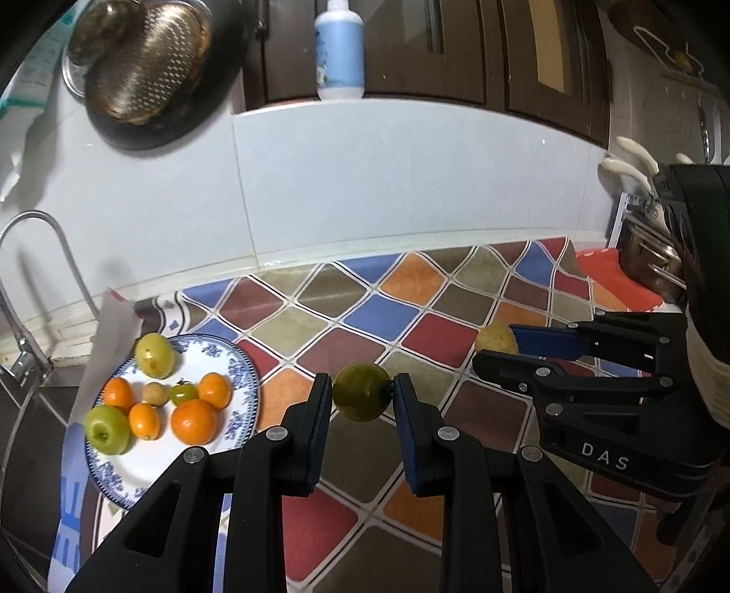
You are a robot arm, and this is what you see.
> depth of the checkered mat @ 411,319
Tell me briefly. (Use 'N/A' if it's out of view.)
Estimated at 31.8 cm.
> Straight-line distance, the blue-patterned plate @ 237,379 to the surface at 334,174? Tell me briefly. (Use 'N/A' if it's out of view.)
Around 25.2 cm.
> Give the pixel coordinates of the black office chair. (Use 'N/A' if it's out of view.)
N/A
> Okay, the small brown fruit @ 154,393 versus the surface at 487,184: which one's closer to the camera? Answer in a sentence. (Use 'N/A' if it's out of view.)
The nearer one is the small brown fruit @ 154,393.
